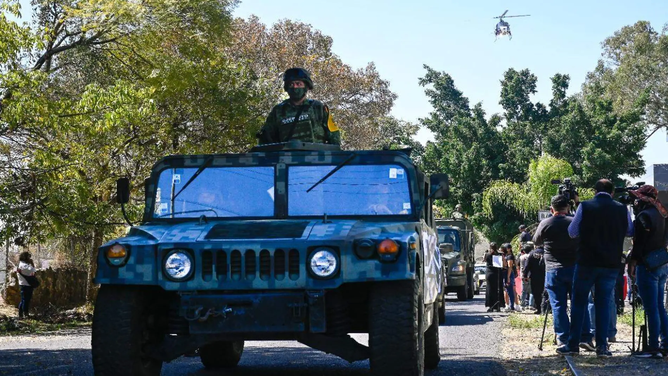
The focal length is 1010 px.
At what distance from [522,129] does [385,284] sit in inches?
2024

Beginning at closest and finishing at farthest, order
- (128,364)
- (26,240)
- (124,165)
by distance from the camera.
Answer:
(128,364) → (26,240) → (124,165)

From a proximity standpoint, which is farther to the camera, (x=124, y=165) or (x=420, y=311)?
(x=124, y=165)

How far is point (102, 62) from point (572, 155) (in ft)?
118

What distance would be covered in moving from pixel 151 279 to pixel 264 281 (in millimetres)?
815

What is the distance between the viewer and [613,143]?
170 ft

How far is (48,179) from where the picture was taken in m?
18.0

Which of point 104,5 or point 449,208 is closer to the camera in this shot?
point 104,5

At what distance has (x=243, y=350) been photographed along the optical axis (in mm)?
12531

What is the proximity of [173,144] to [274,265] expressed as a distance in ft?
57.0

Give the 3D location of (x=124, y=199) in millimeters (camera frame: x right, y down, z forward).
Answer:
(-1849, 104, 8898)

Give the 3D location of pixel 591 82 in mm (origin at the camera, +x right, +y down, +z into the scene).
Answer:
(17341, -7080, 67625)

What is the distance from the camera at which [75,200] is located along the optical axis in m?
19.2

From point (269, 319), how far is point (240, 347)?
11.1 feet

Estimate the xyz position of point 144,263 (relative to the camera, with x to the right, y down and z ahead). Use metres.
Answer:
(-1.34, 0.53, 7.09)

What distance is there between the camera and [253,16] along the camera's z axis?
41781mm

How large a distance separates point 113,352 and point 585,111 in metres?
49.6

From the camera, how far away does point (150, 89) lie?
18.5 metres

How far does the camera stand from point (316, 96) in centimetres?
3922

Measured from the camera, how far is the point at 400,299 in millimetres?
6883

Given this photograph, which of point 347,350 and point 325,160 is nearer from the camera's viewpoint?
point 347,350

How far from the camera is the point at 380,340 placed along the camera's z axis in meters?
6.79

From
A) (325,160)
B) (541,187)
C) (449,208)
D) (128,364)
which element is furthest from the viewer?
(449,208)
